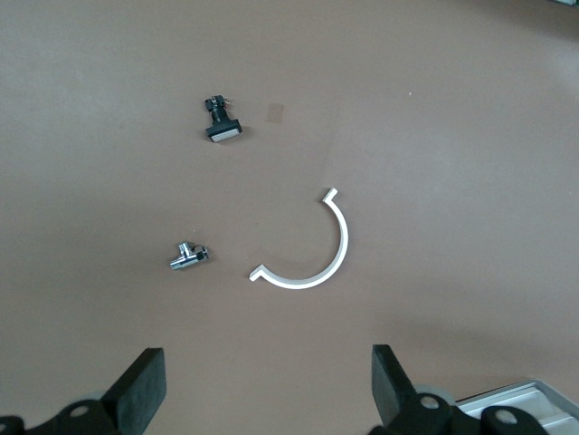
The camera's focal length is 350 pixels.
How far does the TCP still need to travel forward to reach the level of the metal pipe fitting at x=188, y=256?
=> 382 millimetres
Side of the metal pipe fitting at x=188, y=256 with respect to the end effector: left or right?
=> left
